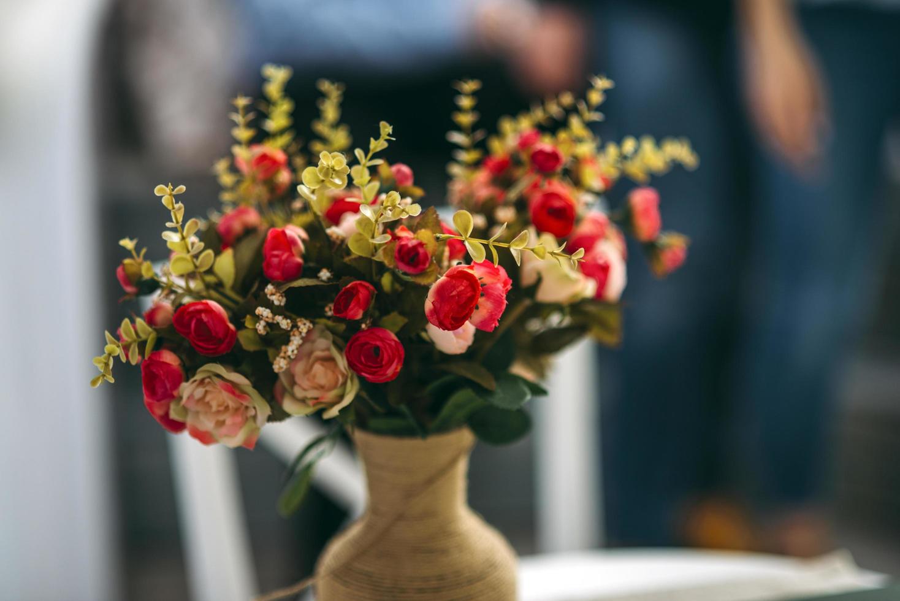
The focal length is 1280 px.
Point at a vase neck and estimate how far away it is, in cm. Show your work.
Position in the image: (415, 472)
Endpoints: (365, 471), (465, 474)
Size in the image = sqrt((465 - 365)^2 + (474 - 471)^2) = 100 px
Actual size ≈ 6.0 cm
Distance = focal length * actual size / size in the image = 1280 * 6.0 / 100 = 76.8 cm
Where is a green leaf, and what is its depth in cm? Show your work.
Position in the image: (304, 471)
Endpoints: (279, 512), (335, 427)
Size in the image = sqrt((335 - 279)^2 + (512 - 427)^2) = 102 px
Actual size ≈ 6.2 cm
Distance = focal length * actual size / size in the image = 1280 * 6.2 / 102 = 77.8 cm
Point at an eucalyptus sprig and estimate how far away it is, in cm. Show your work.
Position in the image: (512, 244)
Endpoints: (434, 234), (582, 259)
Size in the image = sqrt((582 - 434)^2 + (259 - 234)^2) = 150 px
Actual size ≈ 7.3 cm
Distance = focal length * actual size / size in the image = 1280 * 7.3 / 150 = 62.3 cm
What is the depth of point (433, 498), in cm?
77.4
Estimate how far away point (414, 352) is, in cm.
72.5
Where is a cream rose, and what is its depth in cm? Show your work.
Position in the image: (221, 408)
Endpoints: (180, 389), (262, 425)
Size in the image = sqrt((262 - 180)^2 + (425 - 389)^2) = 90 px
Actual size ≈ 4.7 cm
Distance = focal length * actual size / size in the image = 1280 * 4.7 / 90 = 66.8 cm
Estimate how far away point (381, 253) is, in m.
0.662
